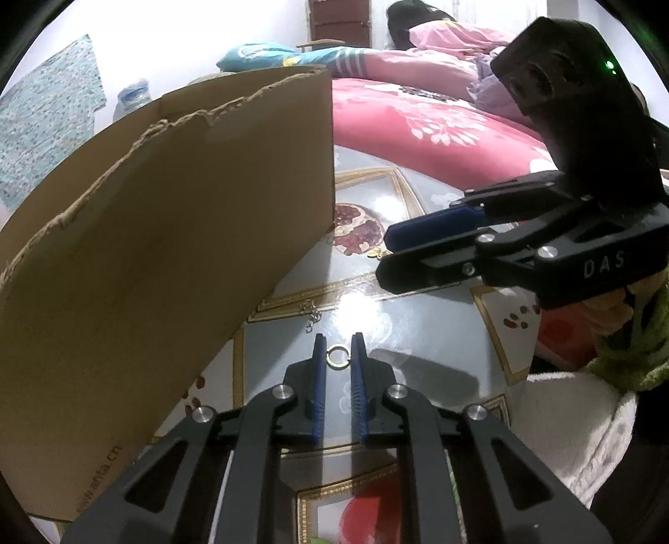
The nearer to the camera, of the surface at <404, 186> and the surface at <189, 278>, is the surface at <189, 278>.
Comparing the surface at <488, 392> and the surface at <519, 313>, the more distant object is the surface at <519, 313>.
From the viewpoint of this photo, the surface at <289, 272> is 16 centimeters away.
